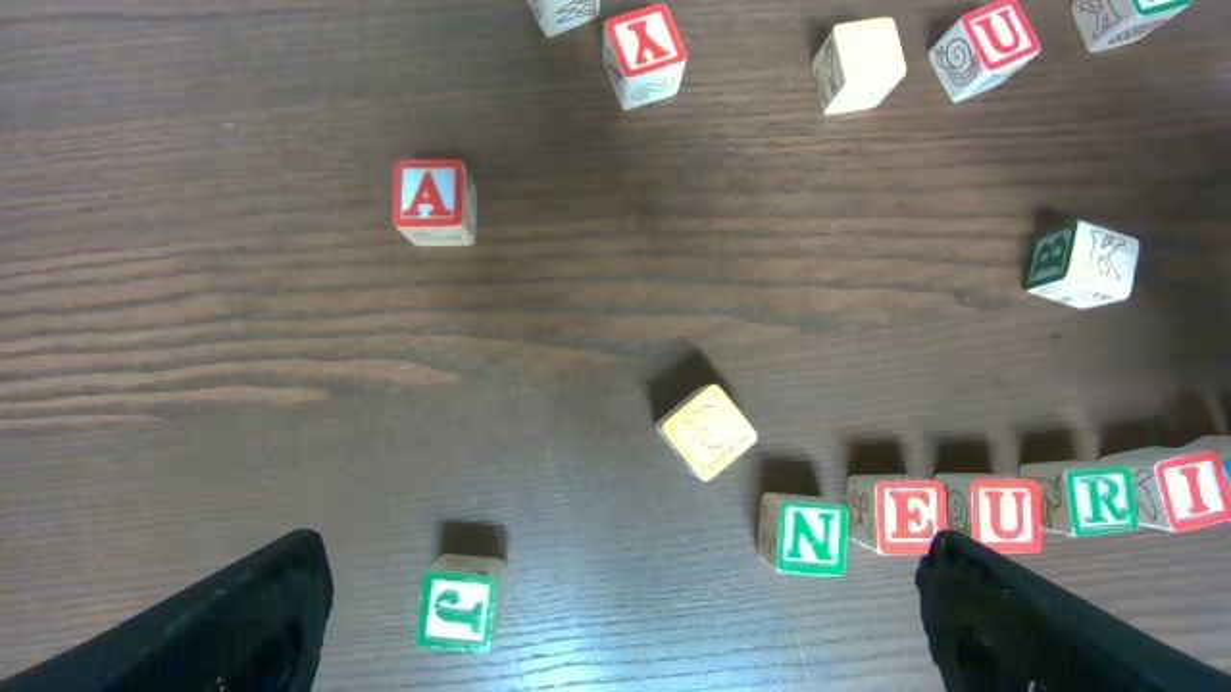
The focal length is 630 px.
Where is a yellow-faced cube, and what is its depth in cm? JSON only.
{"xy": [706, 431], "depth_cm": 26.1}
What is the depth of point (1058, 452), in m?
0.30
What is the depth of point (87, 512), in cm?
27.4
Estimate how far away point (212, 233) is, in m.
0.29
